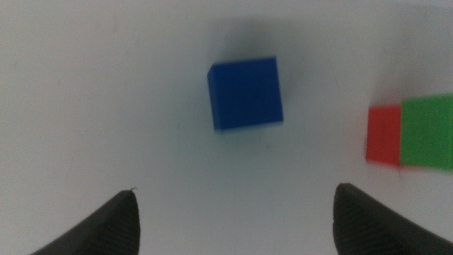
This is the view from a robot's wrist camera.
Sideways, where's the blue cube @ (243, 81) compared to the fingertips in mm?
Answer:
The horizontal offset in the image from the tool tip to the blue cube @ (243, 81) is 9 millimetres to the right.
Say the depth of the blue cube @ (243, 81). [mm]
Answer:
The distance between the camera and the blue cube @ (243, 81) comes out to 243 millimetres.
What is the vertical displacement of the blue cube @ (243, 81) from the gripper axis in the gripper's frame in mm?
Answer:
To line the gripper up with the blue cube @ (243, 81) in its own frame, it must move 18 millimetres up.
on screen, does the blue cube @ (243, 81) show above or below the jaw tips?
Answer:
The blue cube @ (243, 81) appears above the jaw tips in the picture.
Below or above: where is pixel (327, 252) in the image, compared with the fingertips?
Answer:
Pixel (327, 252) appears below the fingertips in the image.
